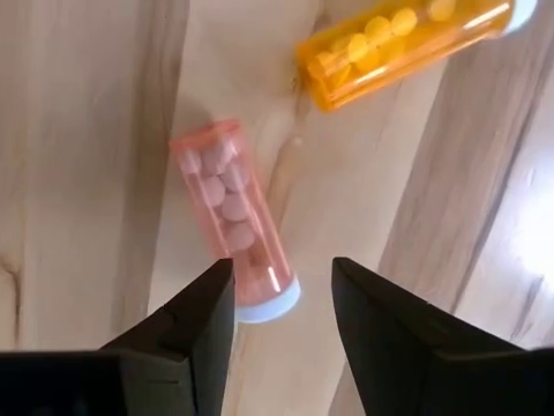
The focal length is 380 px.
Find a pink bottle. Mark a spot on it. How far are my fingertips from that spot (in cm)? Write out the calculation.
Where the fingertips would meet: pixel (290, 271), depth ≈ 10.9 cm
Pink bottle: pixel (209, 150), depth ≈ 11.3 cm
Forward = object depth - fingertip depth = 11.3 - 10.9 = 0.4 cm
Right of the fingertips ≈ -2.4 cm
Down from the fingertips ≈ -3.5 cm
Straight-line distance = √(forward² + right² + down²) = √(0.4² + (-2.4)² + (-3.5)²) = 4.3 cm
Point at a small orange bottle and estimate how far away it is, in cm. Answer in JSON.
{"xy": [366, 52], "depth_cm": 11.2}
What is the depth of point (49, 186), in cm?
12.2
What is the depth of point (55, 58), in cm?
11.0
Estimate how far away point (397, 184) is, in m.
0.139
